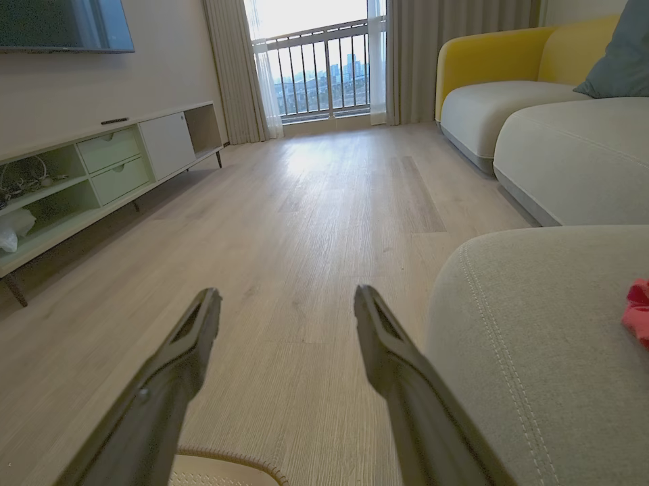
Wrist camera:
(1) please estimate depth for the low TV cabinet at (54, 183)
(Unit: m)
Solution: 1.22 m.
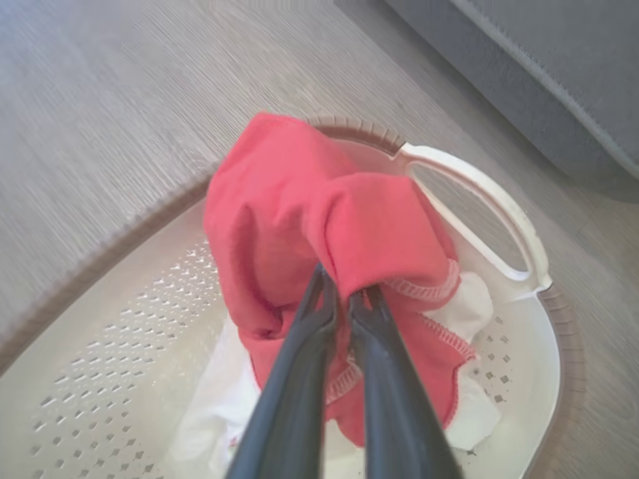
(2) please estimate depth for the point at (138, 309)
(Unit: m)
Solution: 0.20 m.
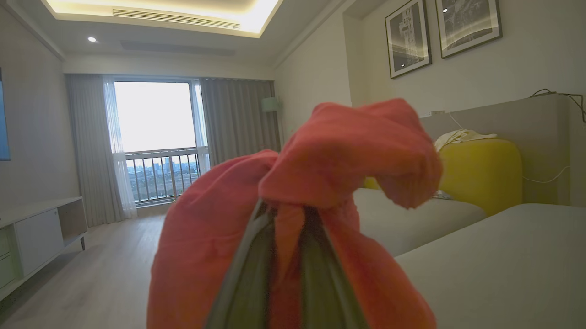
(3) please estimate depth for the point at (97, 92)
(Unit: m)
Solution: 2.78 m.
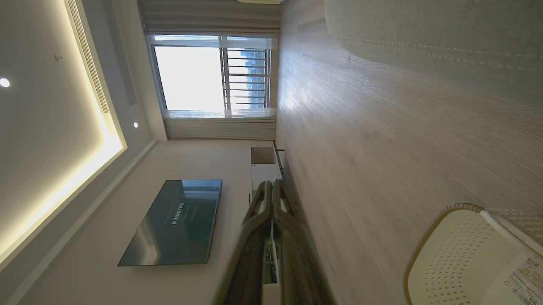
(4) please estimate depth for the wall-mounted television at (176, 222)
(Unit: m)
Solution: 2.03 m.
